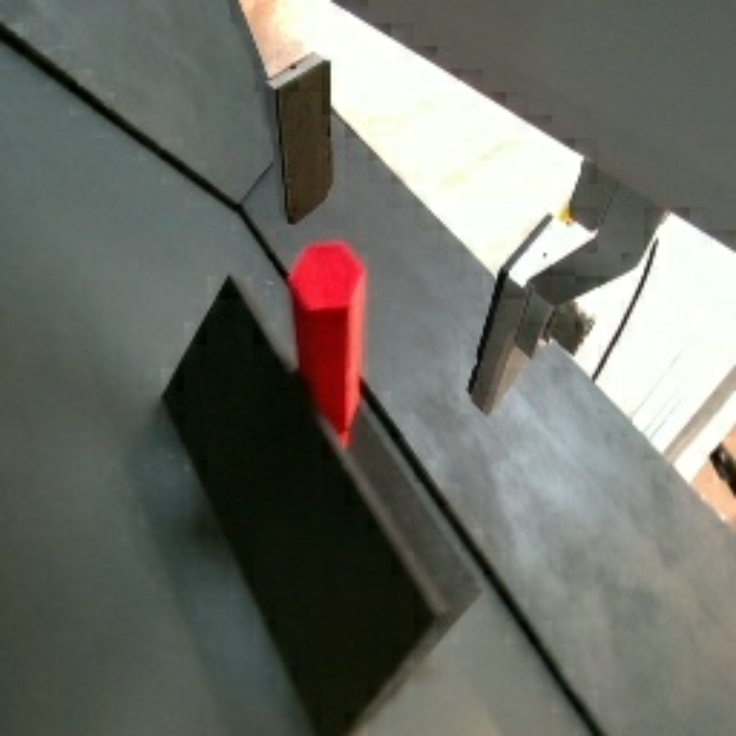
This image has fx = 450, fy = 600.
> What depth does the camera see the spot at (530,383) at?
42.7 cm.
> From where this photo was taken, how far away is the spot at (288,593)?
14.4 cm.
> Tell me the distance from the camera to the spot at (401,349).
43.2 cm.
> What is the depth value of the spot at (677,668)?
31.6 cm.
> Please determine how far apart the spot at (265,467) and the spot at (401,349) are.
28.9 cm.
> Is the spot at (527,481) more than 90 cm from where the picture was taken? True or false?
False.
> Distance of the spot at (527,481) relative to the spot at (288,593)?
28.4 cm.
